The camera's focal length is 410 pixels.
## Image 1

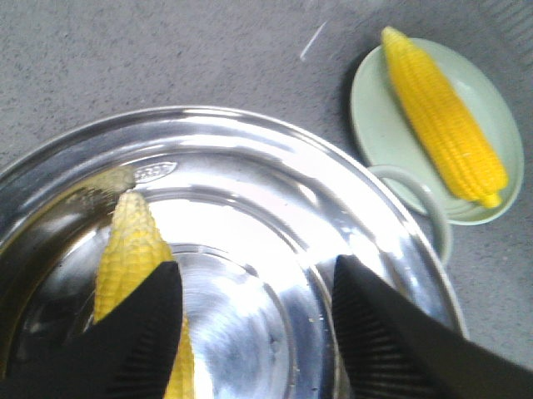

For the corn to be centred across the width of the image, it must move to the left.
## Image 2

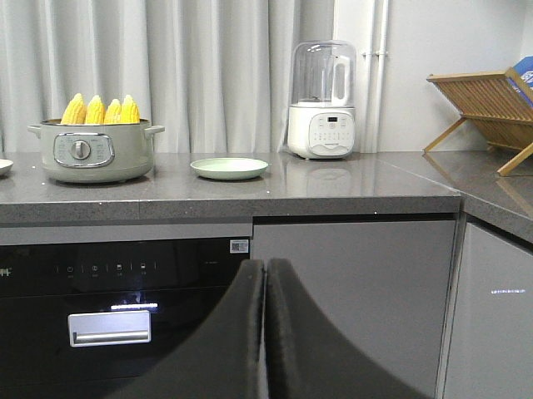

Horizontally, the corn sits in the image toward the left.
